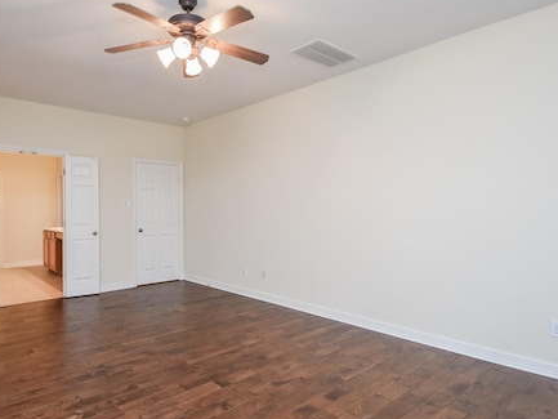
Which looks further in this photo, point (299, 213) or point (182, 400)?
point (299, 213)

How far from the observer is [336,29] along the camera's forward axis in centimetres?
331

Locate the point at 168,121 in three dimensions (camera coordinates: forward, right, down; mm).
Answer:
(6242, -1937, -1510)

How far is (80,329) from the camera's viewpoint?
3.79 m

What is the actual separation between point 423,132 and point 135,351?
3.46 meters

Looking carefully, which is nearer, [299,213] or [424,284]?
[424,284]

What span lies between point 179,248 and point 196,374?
13.0 ft

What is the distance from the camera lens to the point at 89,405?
233 cm

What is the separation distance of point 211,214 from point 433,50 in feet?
12.6

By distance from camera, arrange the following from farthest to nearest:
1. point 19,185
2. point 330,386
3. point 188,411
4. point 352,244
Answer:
point 19,185 > point 352,244 > point 330,386 > point 188,411

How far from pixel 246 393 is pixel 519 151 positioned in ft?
9.56

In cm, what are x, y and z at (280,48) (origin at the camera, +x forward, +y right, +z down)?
(360, -1, -153)

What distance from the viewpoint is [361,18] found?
10.4 feet

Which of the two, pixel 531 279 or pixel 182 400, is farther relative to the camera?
pixel 531 279

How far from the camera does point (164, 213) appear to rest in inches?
252

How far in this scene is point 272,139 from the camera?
17.2 ft

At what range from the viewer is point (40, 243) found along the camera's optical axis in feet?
25.8

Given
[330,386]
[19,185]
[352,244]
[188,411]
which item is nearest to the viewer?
[188,411]

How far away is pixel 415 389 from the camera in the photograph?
9.46 ft

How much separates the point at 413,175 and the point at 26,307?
5.00m

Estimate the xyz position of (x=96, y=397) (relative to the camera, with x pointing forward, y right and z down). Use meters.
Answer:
(2.44, -1.29, 1.33)

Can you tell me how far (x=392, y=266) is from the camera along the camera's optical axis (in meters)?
4.07

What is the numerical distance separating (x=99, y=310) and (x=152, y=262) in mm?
1719
